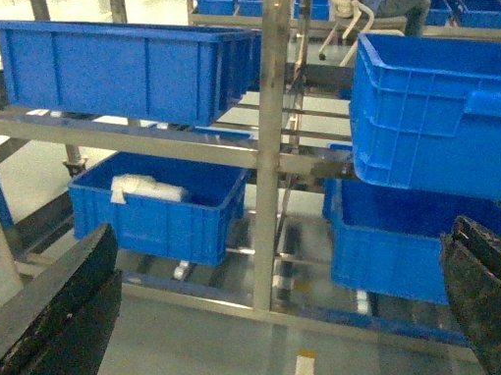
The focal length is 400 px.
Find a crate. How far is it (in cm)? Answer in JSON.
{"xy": [157, 73], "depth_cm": 73.5}
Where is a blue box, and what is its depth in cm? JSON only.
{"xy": [452, 115], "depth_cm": 48.0}
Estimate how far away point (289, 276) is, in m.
1.31
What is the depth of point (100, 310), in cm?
8.9
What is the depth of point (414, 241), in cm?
86.1
